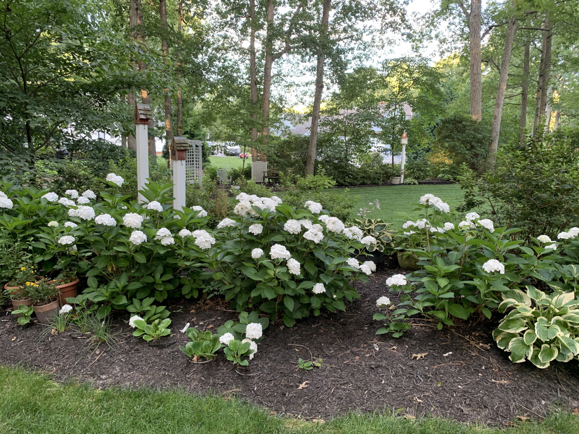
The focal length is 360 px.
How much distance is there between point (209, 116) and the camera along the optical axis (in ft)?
50.2

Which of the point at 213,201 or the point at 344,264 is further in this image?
the point at 213,201

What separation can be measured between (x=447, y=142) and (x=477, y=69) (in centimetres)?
296

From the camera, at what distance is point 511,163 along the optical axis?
3475 millimetres

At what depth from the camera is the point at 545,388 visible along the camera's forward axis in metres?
1.96

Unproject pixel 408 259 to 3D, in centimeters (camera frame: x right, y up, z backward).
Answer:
(123, -44, -370)

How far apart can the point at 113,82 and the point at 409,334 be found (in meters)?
5.34

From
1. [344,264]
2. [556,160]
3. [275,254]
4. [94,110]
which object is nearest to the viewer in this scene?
[275,254]

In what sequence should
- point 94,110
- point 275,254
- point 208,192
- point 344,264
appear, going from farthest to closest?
point 208,192 > point 94,110 > point 344,264 > point 275,254

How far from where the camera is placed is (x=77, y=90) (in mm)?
5266

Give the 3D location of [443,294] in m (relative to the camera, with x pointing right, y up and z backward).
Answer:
(0.93, -0.47, -2.14)

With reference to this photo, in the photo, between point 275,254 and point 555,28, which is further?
point 555,28

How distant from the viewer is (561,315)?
211 centimetres

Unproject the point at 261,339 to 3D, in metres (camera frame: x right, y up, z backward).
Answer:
(-0.18, -0.79, -2.29)

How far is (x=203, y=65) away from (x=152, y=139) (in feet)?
11.2

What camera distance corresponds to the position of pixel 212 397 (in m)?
1.89

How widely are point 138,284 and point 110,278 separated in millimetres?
346

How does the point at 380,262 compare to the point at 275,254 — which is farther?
the point at 380,262

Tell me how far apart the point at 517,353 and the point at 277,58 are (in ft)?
48.9

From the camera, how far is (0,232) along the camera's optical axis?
2.68m

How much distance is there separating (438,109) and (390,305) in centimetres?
1432

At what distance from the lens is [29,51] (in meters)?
4.75

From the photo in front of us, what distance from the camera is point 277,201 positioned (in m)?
2.70
